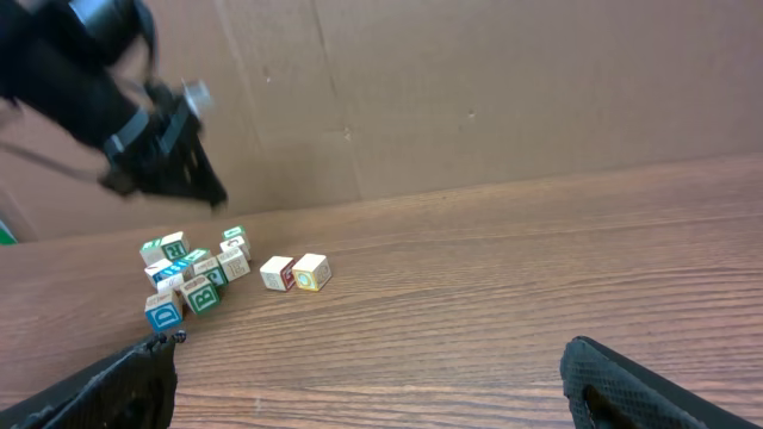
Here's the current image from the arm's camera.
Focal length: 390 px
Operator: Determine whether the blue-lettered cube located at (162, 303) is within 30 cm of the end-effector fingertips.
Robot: No.
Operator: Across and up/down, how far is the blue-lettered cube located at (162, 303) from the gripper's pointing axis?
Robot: 24.4 cm to the left; 20.0 cm down.
